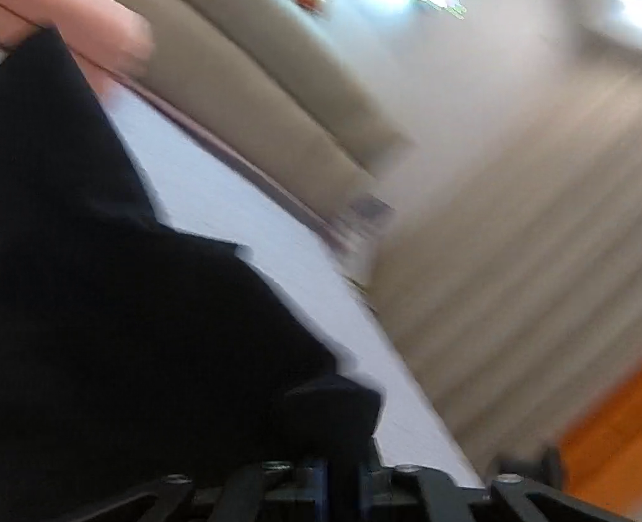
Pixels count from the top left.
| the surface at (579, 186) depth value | 1.78m |
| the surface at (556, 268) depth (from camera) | 1.68m |
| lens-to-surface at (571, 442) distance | 1.30m |
